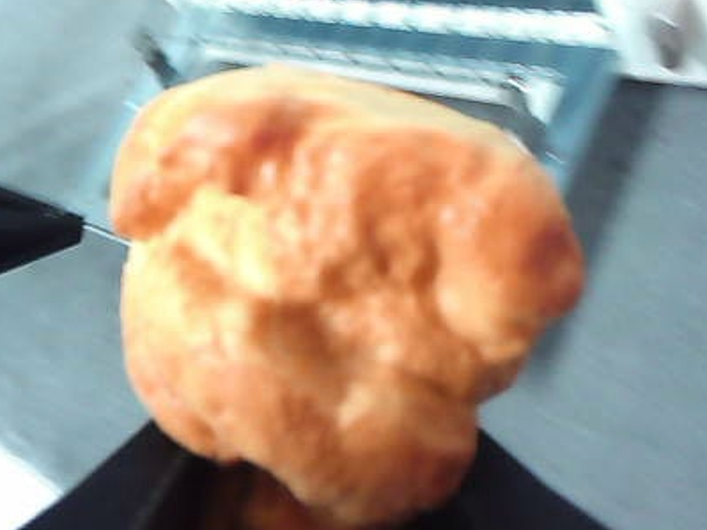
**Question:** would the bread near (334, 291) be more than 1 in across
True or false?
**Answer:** True.

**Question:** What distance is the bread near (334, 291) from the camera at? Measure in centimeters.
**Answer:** Depth: 7.6 cm.

